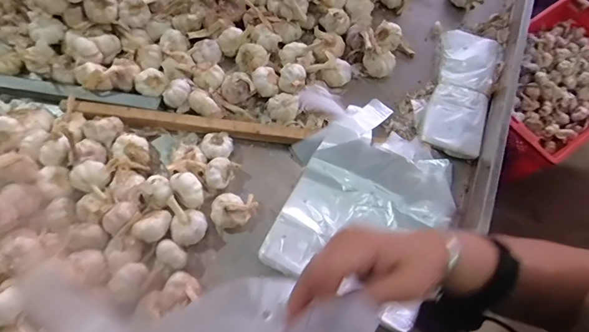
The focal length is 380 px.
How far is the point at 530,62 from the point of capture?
1297 mm

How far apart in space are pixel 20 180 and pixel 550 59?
1516mm

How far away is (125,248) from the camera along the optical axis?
1.763 ft

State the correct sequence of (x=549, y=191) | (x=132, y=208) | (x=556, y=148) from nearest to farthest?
(x=132, y=208)
(x=556, y=148)
(x=549, y=191)

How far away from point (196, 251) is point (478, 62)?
56.3cm

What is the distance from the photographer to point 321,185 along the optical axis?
604 millimetres

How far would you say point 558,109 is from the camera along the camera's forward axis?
1.273 meters

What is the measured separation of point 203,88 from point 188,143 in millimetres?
98

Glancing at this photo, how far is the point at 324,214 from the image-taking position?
1.920 feet

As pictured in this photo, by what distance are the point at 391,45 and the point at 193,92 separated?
1.147 feet

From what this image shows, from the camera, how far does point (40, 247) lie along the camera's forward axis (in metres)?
0.511

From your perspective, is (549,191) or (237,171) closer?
(237,171)

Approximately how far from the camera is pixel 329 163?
0.607 metres

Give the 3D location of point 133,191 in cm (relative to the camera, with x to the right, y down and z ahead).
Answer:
(-23.9, 3.7, 56.6)

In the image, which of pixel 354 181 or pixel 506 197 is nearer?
pixel 354 181

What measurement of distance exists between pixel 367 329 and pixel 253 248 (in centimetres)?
34.5

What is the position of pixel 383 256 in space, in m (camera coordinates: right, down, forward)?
(0.064, 0.064, 0.274)

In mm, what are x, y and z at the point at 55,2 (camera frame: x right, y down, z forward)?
(-397, -271, 635)

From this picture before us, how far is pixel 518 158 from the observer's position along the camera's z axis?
124.3 centimetres

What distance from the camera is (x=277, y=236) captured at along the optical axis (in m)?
0.568

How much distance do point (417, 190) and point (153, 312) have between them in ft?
1.350

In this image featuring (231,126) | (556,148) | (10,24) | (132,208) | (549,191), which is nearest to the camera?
(132,208)

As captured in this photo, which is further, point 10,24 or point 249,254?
point 10,24
